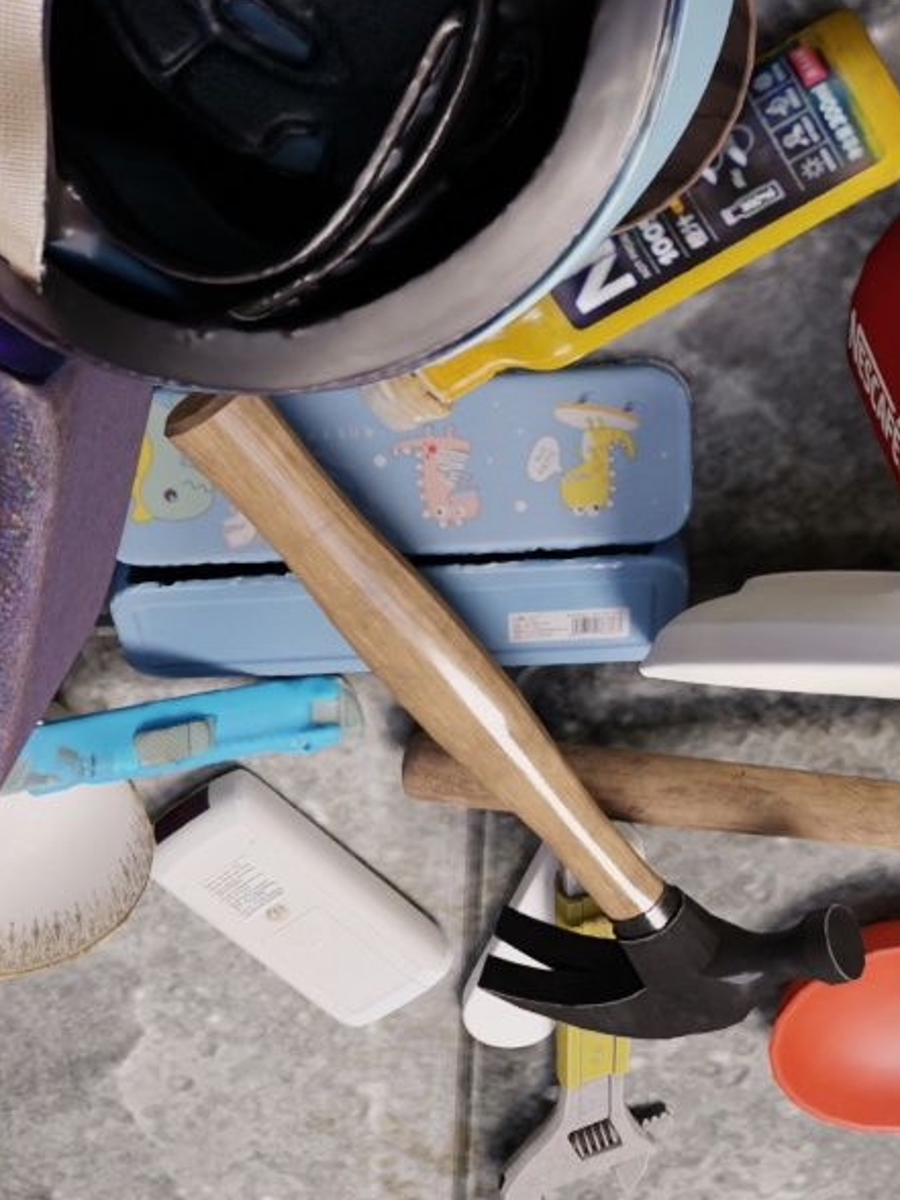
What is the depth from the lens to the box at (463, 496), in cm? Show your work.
Edges: (125, 533), (691, 507)
Real size parallel to the image plane ≈ 19.8 cm
Apparent size = √((691 − 125)² + (533 − 507)²) = 567 px
Focal length ≈ 1870 px
Distance = focal length × real size ÷ apparent size = 1870 × 19.8 ÷ 567 = 65.3 cm
